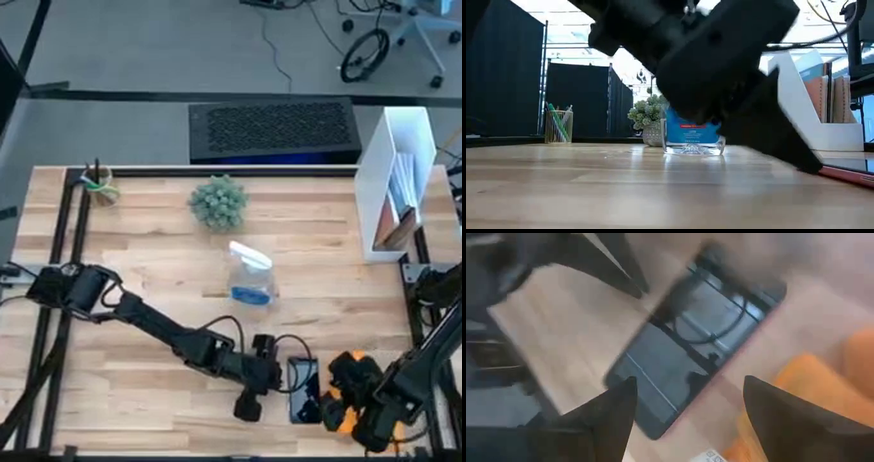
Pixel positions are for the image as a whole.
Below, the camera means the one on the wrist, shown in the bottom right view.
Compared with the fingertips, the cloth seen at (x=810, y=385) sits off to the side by 7.7 cm right.
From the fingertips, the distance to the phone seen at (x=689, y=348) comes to 5.8 cm.
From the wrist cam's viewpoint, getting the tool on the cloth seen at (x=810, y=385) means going down.
